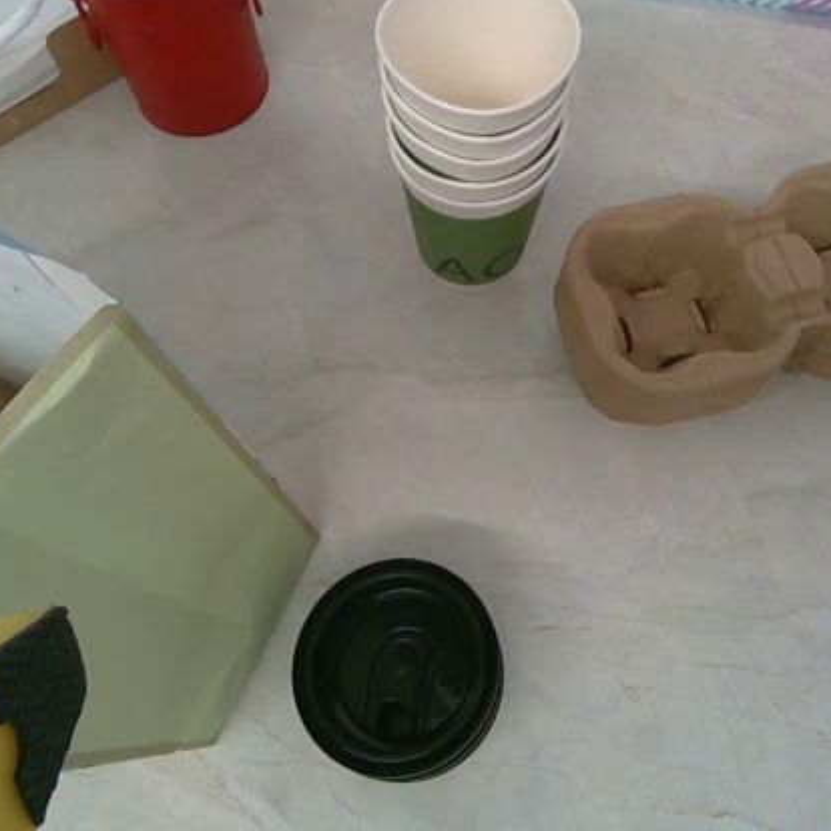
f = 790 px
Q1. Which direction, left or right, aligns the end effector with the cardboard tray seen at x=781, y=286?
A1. right

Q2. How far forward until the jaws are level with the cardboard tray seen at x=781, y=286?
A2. 0.290 m

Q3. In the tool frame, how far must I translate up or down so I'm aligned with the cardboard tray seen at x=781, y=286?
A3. 0.067 m down

